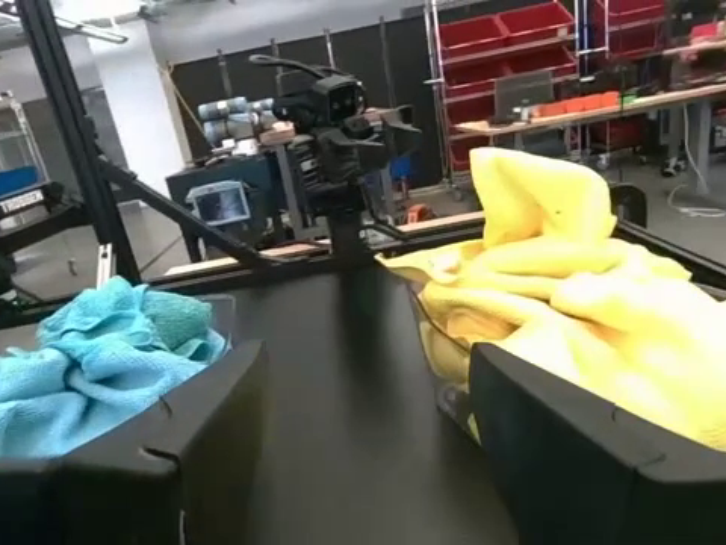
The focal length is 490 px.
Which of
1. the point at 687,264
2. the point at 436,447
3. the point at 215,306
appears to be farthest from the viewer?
the point at 215,306

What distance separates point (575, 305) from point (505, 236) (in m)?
0.092

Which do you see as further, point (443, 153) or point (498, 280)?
point (443, 153)

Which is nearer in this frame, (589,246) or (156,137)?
(589,246)

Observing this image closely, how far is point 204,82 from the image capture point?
12.453 ft

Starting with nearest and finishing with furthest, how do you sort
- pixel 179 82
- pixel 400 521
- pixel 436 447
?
pixel 400 521 → pixel 436 447 → pixel 179 82

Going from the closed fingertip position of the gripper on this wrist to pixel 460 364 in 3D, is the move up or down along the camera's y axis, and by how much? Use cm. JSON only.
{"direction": "down", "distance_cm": 4.3}

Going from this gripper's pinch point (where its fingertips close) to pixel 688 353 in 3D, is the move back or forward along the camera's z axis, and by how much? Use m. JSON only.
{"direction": "forward", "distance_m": 0.138}

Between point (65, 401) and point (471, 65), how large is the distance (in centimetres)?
433.8

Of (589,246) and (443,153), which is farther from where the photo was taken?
(443,153)

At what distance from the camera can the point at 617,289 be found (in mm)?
281

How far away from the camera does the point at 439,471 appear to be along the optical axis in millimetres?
333

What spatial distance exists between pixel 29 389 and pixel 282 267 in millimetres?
486

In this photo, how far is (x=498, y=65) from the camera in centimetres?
412.0

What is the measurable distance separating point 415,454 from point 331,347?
0.194 meters

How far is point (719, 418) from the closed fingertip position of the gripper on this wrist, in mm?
205

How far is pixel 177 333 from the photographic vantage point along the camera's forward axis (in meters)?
0.373

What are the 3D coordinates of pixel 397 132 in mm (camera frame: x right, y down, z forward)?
(38, -164, 581)

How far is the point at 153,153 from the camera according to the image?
4553mm

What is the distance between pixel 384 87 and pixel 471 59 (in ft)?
2.367

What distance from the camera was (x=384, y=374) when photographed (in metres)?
0.458

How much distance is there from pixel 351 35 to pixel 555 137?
5.899 feet

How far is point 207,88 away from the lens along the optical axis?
3806 mm

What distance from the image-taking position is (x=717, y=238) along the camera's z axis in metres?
2.698

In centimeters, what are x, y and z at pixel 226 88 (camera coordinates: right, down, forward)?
(-107.4, -143.3, 377.3)

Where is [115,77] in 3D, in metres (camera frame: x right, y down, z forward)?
(-2.309, -1.812, 4.418)

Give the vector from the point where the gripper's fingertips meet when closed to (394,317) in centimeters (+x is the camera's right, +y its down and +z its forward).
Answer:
(3.1, 3.2, 45.9)
